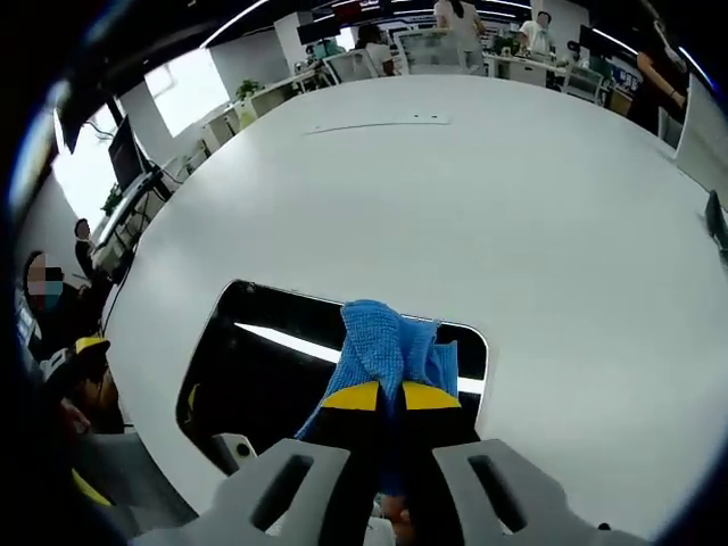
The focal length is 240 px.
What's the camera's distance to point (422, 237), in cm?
19.6
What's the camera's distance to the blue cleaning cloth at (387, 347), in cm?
10.9
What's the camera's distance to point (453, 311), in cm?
15.4
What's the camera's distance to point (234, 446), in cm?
11.9
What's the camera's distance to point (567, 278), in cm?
14.7
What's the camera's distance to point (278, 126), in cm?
54.0
